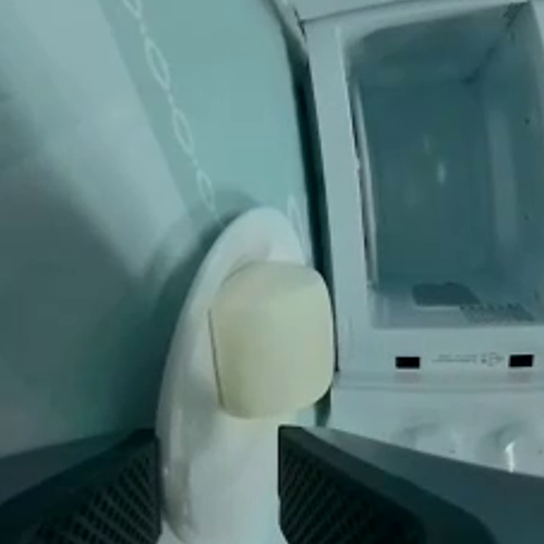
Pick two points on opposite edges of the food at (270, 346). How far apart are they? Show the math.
Actual size: about 6.5 cm
Endpoints: (270, 262), (270, 418)
Apparent size = 418 - 262 = 156 px
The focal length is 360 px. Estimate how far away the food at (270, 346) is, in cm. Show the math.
Distance = focal length * actual size / apparent size = 360 * 6.5 / 156 = 15.0 cm
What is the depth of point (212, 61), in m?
0.166
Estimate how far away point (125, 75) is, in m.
0.107
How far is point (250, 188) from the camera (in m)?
0.204
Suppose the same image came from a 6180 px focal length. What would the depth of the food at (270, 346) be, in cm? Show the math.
Distance = focal length * actual size / apparent size = 6180 * 6.5 / 156 = 257.5 cm
